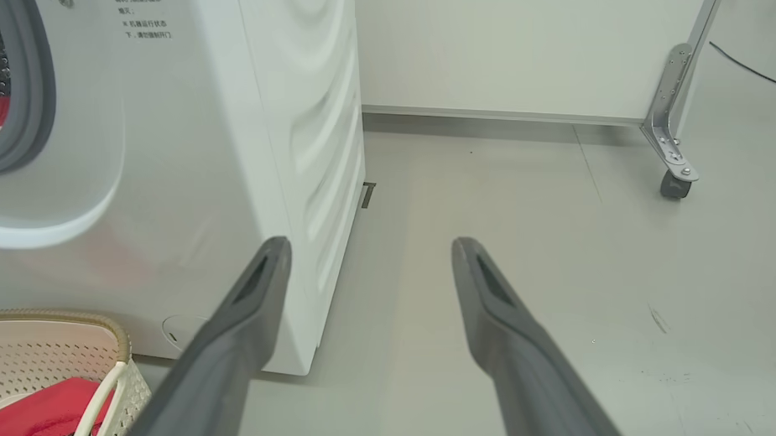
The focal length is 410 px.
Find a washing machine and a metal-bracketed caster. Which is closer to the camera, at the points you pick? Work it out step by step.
Washing machine: at (143, 28), depth ≈ 24.5 cm
Metal-bracketed caster: at (680, 175), depth ≈ 71.8 cm
Depths: 24.5 < 71.8
Closer: washing machine
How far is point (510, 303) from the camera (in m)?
0.089
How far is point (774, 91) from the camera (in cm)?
106.4
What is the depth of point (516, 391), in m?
0.071
